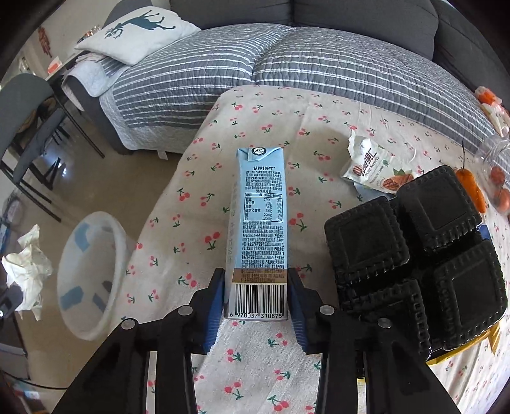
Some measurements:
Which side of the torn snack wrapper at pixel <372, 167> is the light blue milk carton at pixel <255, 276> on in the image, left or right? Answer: left
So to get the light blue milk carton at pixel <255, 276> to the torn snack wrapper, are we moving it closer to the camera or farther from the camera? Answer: farther
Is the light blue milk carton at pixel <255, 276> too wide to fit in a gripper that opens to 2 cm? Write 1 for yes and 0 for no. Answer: 1
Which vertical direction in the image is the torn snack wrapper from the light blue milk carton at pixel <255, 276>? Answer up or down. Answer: up
